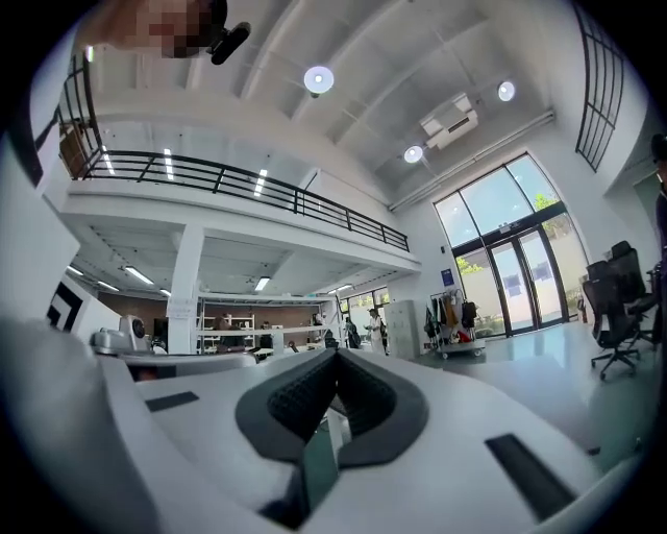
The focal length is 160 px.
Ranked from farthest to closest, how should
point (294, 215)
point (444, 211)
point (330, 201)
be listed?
point (444, 211)
point (330, 201)
point (294, 215)

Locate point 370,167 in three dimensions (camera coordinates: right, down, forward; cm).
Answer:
(118.1, -358.5, 489.9)

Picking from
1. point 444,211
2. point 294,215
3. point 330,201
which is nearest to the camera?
point 294,215

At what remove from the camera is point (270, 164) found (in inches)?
177.66

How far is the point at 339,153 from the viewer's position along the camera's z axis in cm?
431.0

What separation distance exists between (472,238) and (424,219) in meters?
1.645

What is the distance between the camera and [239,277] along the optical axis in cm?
395.4

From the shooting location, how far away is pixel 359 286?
6683mm

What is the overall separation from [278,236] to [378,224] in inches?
119.72

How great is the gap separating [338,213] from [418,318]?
155.92 inches

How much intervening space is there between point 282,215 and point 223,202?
0.842 metres

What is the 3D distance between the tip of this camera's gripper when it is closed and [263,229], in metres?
2.254

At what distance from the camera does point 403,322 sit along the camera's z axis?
14.760 ft

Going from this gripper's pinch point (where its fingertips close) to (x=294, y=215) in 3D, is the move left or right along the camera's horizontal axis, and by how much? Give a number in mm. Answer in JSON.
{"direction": "left", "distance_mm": 655}

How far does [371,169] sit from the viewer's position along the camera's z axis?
4.974 meters

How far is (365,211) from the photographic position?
4444 mm

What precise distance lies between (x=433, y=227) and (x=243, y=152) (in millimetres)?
6547

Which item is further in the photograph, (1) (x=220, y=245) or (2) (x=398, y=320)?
(2) (x=398, y=320)

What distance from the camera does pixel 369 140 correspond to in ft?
13.073

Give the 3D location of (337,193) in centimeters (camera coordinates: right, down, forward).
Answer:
(0.8, -202.1, 394.1)

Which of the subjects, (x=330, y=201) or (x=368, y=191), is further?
(x=368, y=191)

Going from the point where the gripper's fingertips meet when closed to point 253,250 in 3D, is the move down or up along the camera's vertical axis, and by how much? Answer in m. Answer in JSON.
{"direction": "up", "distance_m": 0.419}

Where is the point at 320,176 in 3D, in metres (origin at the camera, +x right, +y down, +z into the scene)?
(-0.430, -2.428, 3.761)

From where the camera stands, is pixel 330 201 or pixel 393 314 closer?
pixel 330 201

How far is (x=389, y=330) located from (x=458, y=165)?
5573mm

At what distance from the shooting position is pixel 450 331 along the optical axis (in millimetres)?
3405

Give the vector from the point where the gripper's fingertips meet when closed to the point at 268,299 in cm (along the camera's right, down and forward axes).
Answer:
(-90.3, 35.3, 186.5)
